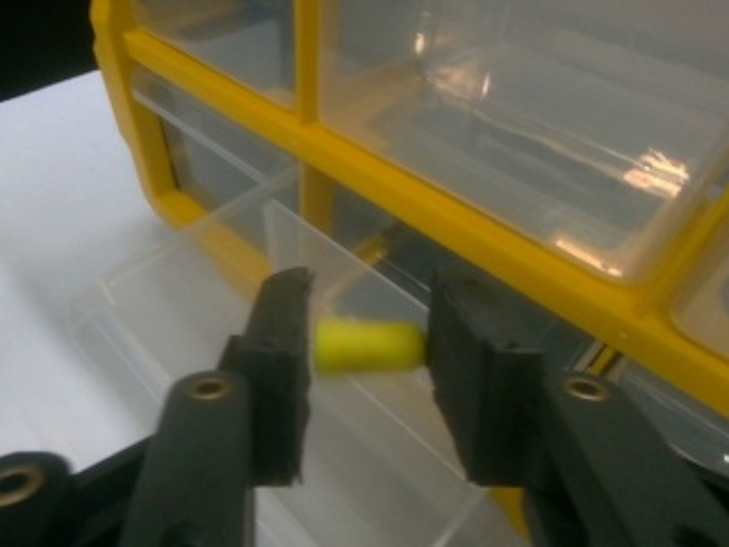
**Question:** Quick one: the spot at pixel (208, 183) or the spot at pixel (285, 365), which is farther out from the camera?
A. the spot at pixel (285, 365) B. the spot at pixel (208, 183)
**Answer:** B.

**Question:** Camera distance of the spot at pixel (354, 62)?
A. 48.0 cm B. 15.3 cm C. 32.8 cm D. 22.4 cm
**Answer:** B.

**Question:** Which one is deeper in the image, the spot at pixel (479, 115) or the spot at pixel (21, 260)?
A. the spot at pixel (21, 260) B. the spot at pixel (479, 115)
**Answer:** A.

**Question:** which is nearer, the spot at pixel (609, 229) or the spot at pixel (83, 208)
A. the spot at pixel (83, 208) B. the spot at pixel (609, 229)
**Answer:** B.

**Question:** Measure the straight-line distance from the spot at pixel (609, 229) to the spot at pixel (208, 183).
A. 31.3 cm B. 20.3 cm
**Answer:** B.

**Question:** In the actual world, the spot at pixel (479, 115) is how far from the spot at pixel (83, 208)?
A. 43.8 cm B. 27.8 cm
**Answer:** B.

